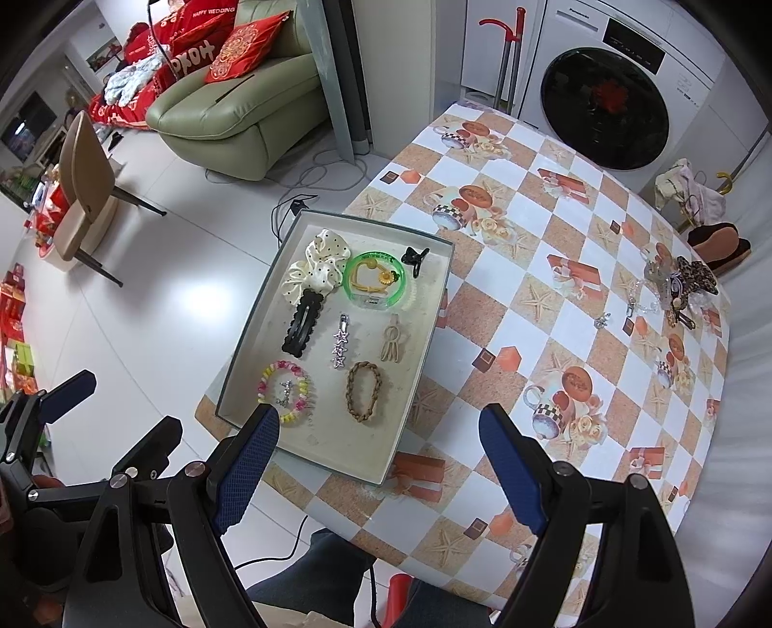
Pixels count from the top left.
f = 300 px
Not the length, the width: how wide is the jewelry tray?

21.7 cm

